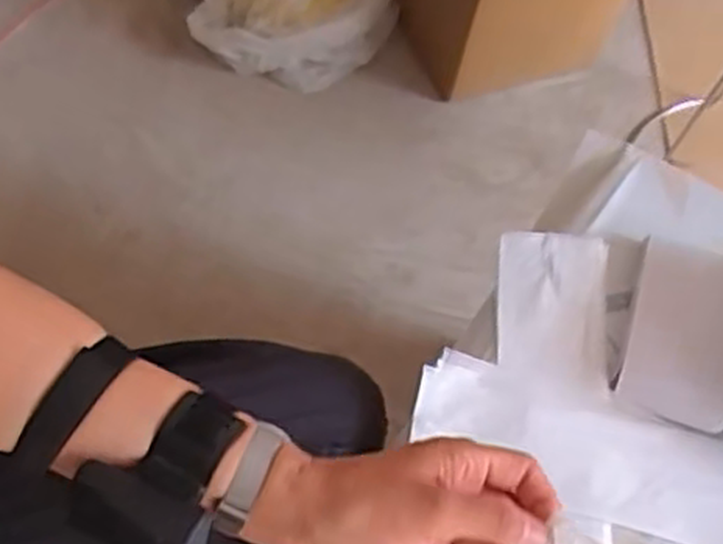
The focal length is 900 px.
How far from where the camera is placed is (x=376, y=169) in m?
1.36

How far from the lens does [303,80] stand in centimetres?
140.9

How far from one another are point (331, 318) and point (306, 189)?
0.21 meters

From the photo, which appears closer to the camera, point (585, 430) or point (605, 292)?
point (585, 430)

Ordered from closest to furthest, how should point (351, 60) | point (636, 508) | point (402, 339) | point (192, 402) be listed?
point (192, 402) < point (636, 508) < point (402, 339) < point (351, 60)

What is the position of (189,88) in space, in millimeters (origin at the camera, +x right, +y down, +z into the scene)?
(-269, -284, 1370)

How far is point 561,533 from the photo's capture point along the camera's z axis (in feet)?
1.53

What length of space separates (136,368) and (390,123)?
1.00 meters

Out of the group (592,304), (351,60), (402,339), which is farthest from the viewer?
(351,60)

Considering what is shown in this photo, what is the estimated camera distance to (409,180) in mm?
1356

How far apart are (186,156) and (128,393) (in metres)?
0.91

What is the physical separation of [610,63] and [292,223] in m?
0.58

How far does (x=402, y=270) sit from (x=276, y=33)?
40.7cm

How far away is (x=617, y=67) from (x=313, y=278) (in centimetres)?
60.3

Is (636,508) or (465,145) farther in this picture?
(465,145)

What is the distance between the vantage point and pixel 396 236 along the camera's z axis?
1296mm

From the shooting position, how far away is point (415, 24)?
141.4 cm

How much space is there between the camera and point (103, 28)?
147.6 cm

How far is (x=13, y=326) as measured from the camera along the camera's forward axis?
0.43 m

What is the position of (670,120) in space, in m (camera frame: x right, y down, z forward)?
(0.466, -0.231, 1.444)

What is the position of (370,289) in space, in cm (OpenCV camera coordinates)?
(0.8, 2.4, 126.7)

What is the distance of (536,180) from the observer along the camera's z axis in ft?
4.45

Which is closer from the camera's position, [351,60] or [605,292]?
[605,292]
